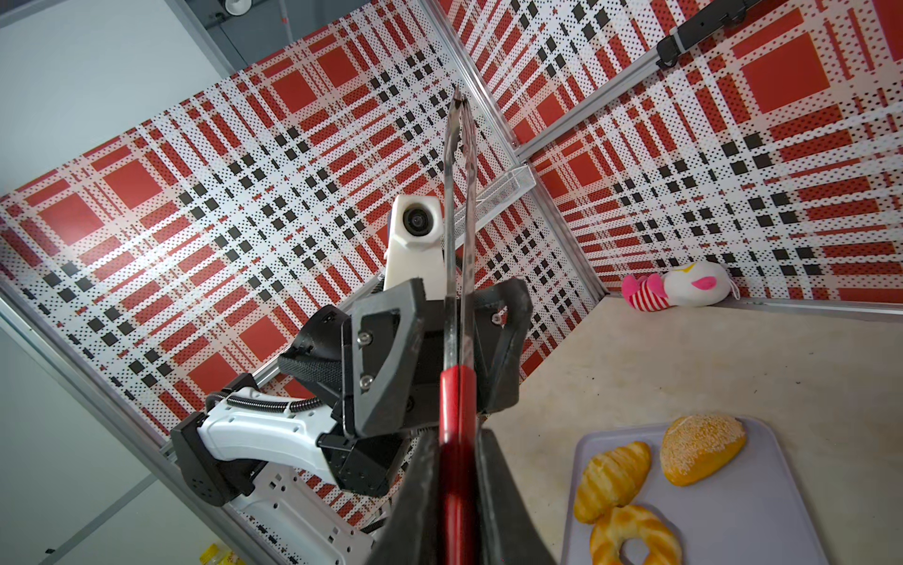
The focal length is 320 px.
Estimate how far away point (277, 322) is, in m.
0.707
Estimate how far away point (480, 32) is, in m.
0.730
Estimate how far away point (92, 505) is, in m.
0.622
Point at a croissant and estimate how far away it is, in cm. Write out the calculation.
Position in the image: (616, 472)
Endpoints: (575, 499), (651, 458)
Size in the image = sqrt((651 - 575)^2 + (499 - 458)^2) = 86 px
Real size: about 12.2 cm
Depth = focal length * real size / size in the image = 320 * 12.2 / 86 = 45.4 cm
